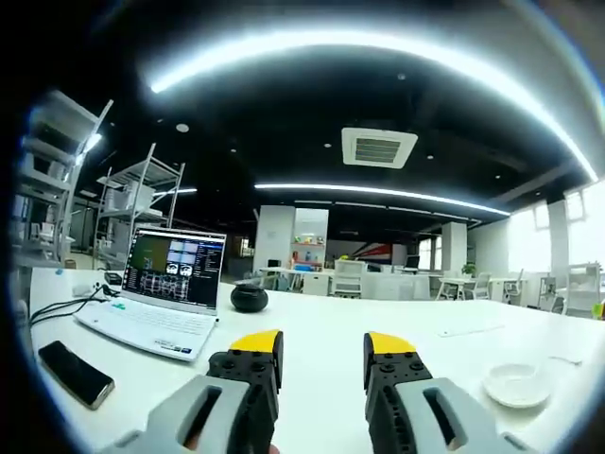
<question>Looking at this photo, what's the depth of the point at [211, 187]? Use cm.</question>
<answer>It's about 432.3 cm away.</answer>
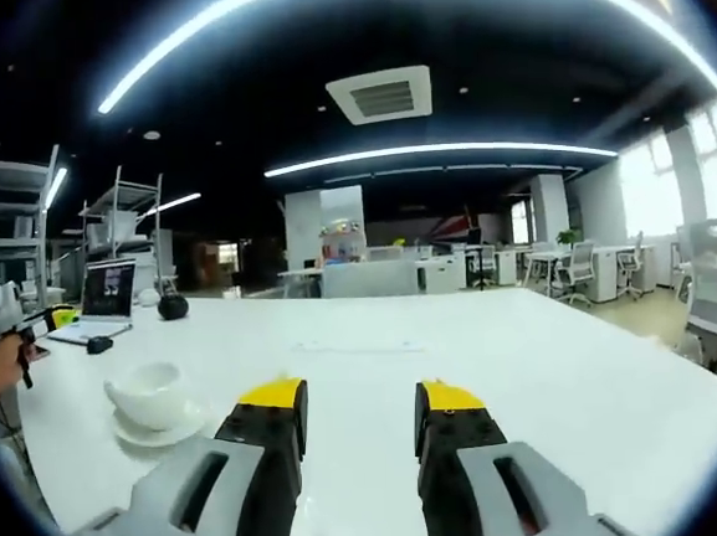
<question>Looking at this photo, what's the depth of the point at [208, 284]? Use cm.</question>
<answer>It's about 490.5 cm away.</answer>
